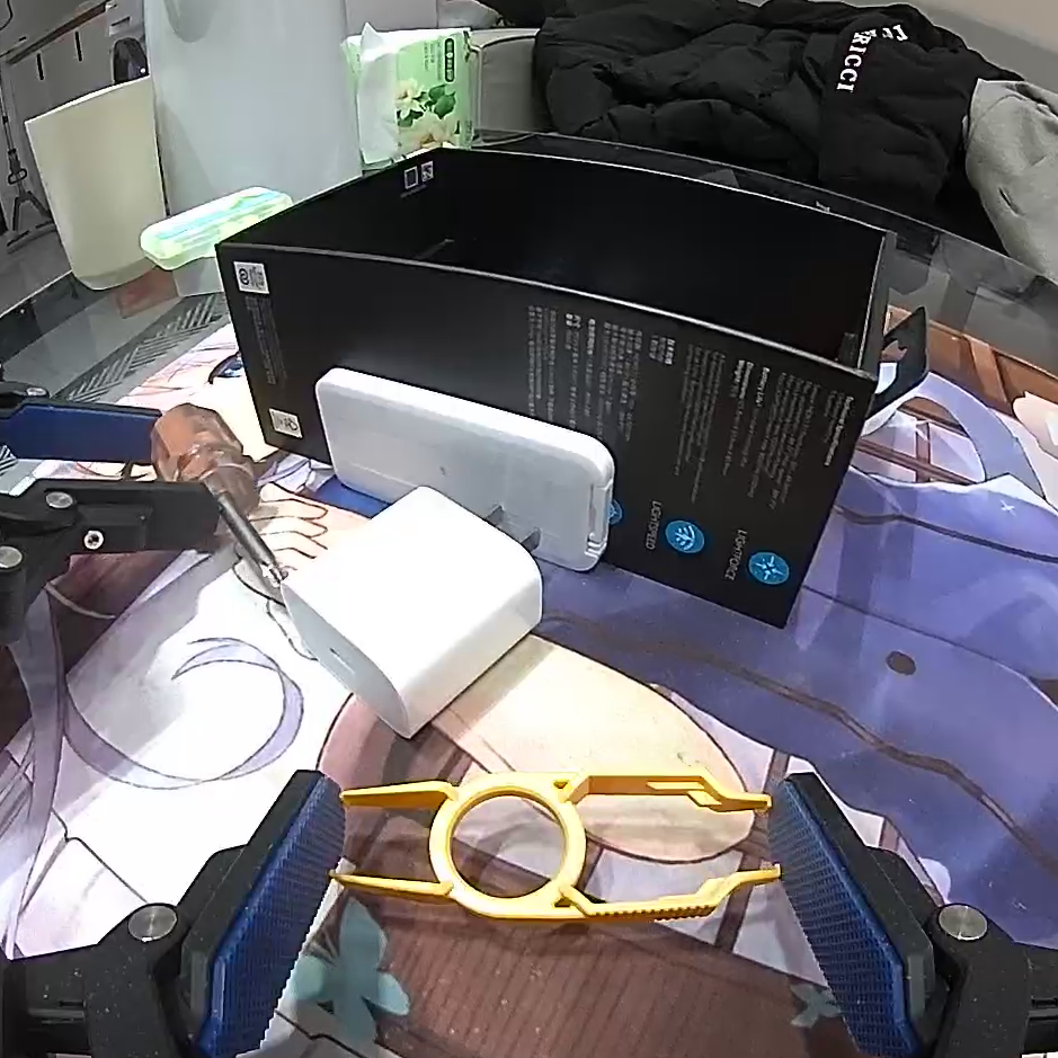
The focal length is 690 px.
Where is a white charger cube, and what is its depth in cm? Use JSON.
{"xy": [420, 597], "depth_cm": 14.1}
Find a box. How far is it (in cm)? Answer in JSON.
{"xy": [690, 323], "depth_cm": 12.4}
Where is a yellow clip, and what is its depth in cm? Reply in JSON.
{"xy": [552, 796], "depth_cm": 12.6}
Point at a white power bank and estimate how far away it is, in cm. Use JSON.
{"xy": [396, 439], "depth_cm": 17.5}
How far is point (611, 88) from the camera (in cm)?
72.9
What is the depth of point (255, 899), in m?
0.076
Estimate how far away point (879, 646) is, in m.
0.167
